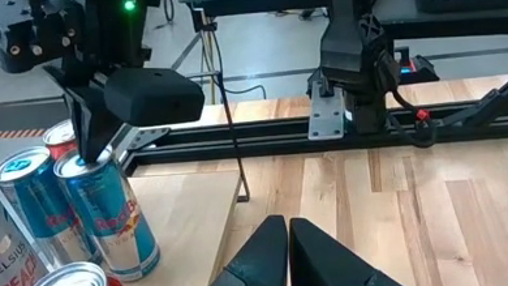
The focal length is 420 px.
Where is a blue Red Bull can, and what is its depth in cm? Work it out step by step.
Location: (95, 183)
Edges: (83, 226), (135, 198)
Size in pixels = √((135 − 83)² + (226 − 198)²) = 59 px
True size ≈ 5.2 cm
Distance = focal length × true size ÷ size in pixels = 420 × 5.2 ÷ 59 = 37.0 cm
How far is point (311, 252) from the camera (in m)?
0.083
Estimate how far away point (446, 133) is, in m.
0.570
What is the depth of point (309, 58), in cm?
308.8
